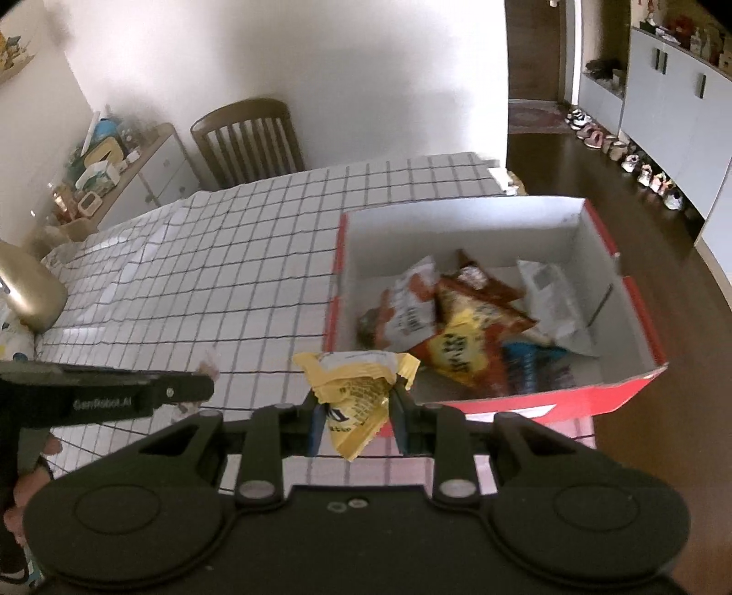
distance from camera to the spot at [624, 154] (centimeters)? Leave out the unit.
155.8
How far from the camera would you say the yellow snack packet at [355, 389] is (centimeters)? Leave out the unit.
13.0
Check the photo: how much farther is the spot at [228, 184] than the red box at [595, 398] (centimeters)? Leave out the unit.
107.9
Guess how far the cluttered sideboard at [115, 174] is from the lens. Report lengths in centimeters. Leave out the unit.
84.9
What's the depth of the wooden chair at [250, 137] in this frame (centimeters)? Leave out the unit.
112.4
What distance is the floor at [615, 183] from the camera at (centimeters)? Leave out the unit.
153.2
Camera-to-spot at [226, 292] range (centimeters)? Leave out the unit.
47.2
